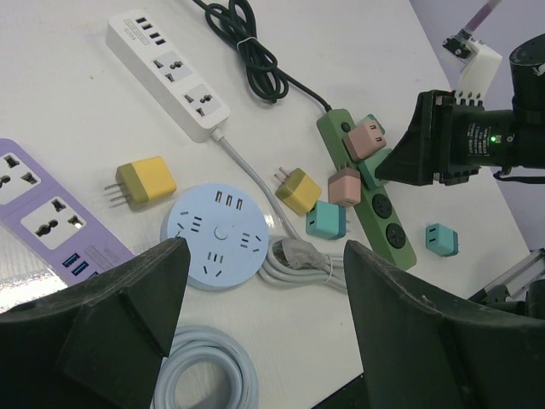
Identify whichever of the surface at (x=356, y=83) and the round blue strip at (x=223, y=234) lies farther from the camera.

surface at (x=356, y=83)

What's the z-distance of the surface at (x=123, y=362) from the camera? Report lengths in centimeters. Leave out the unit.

8.8

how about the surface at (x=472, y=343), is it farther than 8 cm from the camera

No.

